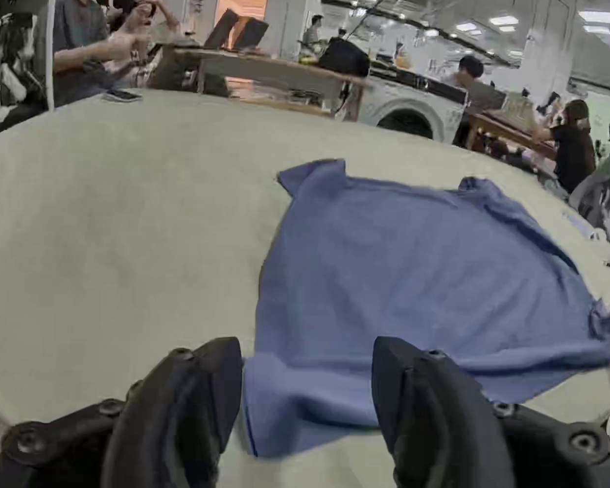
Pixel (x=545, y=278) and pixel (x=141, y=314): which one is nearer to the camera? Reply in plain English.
Pixel (x=141, y=314) is closest.

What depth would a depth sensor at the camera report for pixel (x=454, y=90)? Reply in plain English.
I'd say 121.4 cm.

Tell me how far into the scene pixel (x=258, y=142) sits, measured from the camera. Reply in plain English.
56.8 cm from the camera.

